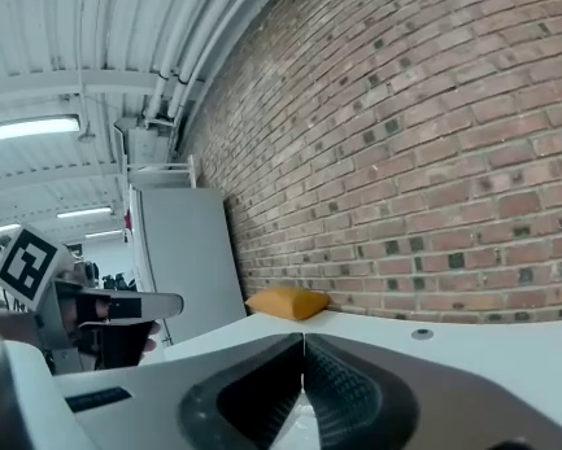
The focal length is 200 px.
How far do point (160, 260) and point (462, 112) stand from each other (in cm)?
136.1

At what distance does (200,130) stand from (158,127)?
0.664 metres

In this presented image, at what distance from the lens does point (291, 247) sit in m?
0.906

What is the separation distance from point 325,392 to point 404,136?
0.619 metres

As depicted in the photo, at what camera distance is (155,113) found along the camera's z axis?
1.700 meters

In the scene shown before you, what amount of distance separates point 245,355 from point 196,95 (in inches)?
96.47

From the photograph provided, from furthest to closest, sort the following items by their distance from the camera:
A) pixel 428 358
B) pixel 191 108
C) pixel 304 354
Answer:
pixel 191 108 → pixel 428 358 → pixel 304 354

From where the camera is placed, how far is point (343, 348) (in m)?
0.080

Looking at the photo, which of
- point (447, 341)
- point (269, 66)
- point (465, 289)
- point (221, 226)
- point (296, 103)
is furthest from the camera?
point (221, 226)

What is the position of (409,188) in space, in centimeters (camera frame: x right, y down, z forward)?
(35.7, -10.8, 48.3)

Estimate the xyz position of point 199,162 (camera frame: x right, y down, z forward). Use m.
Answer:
(-0.800, -0.613, 1.845)

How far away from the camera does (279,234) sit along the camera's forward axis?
0.964 meters

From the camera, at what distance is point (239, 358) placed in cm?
7.4

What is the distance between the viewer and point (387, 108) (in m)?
0.501

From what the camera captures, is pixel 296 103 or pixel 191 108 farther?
pixel 191 108

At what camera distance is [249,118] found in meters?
1.081

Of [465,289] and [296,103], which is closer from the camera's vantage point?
[465,289]

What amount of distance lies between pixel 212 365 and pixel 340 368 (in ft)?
0.175

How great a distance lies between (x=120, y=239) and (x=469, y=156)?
5.137 meters

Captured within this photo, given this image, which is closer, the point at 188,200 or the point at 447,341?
the point at 447,341

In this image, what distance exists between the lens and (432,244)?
0.442 meters

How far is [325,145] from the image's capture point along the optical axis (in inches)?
27.50

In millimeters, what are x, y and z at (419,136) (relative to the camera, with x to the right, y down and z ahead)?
(371, -250, 441)
